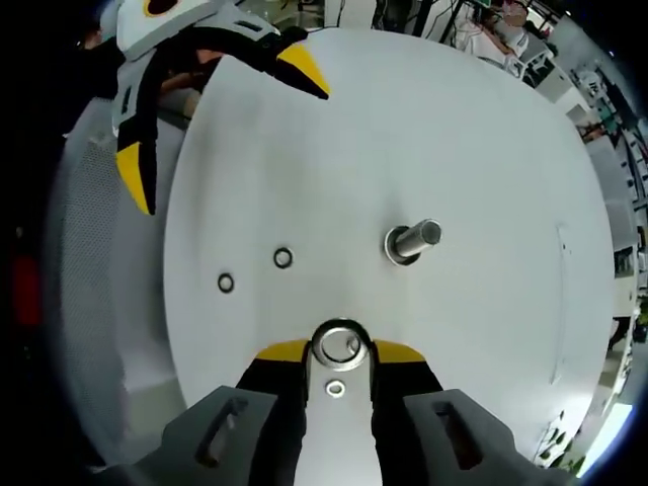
1. What's the 3D distance the large washer at <339, 345> to the point at <235, 108>?
Options: 0.30m | 0.06m | 0.14m | 0.03m
0.30m
2. Find the distance between the large washer at <339, 345> and the camera.
Options: 0.08m | 0.18m
0.18m
3. Between the point at <455, 209> and the point at <276, 170>, what's the distance?
Options: 0.19m | 0.10m
0.19m
